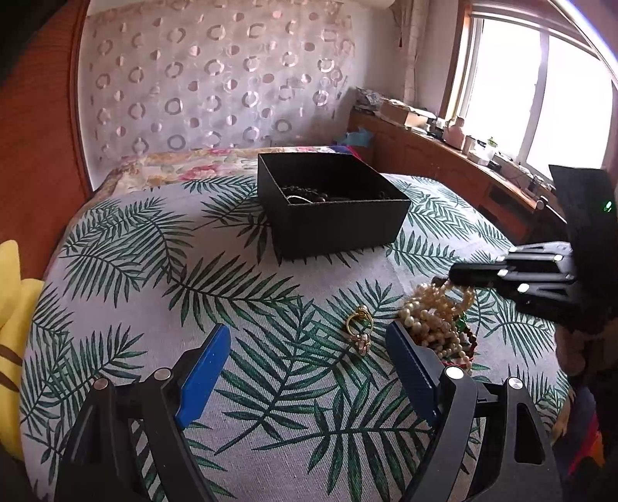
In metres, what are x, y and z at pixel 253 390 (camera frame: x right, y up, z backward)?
(-0.033, -0.077, -0.125)

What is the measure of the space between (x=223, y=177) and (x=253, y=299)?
22.8 cm

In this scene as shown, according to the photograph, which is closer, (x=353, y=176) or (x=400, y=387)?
(x=400, y=387)

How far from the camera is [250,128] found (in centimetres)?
175.3

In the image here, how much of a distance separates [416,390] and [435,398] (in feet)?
0.04

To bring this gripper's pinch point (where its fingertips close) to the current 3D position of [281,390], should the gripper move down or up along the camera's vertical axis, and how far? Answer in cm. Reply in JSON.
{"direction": "down", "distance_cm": 4.2}

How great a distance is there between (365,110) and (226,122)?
123.4 cm

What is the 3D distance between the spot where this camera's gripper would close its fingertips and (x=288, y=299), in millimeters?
52

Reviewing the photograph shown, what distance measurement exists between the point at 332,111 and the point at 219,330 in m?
2.27

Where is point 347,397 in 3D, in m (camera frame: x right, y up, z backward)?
(0.024, -0.083, -0.129)

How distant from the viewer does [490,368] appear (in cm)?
14.6

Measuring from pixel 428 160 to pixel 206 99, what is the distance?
1.73m

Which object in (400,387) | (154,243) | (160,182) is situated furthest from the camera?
(160,182)

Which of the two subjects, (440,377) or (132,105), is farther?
(132,105)

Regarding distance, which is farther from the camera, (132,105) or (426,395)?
(132,105)

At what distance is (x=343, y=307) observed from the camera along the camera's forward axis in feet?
0.60

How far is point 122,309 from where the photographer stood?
0.475 feet

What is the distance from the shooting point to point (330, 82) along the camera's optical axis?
1.65 meters

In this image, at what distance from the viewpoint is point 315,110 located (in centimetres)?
180.0

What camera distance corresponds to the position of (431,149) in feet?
4.24

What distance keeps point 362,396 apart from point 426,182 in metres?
0.45

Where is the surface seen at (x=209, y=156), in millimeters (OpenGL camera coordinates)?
(-546, 585, -1133)

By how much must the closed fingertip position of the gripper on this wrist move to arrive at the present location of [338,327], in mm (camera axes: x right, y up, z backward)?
(22, -12, -37)

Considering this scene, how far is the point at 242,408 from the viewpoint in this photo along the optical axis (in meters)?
0.12

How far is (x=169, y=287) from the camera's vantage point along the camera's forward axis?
0.17 metres

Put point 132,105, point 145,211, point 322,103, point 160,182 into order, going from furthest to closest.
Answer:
point 322,103
point 132,105
point 160,182
point 145,211

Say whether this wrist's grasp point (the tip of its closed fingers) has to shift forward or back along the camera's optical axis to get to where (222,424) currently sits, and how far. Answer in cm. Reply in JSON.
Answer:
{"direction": "back", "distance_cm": 2.5}
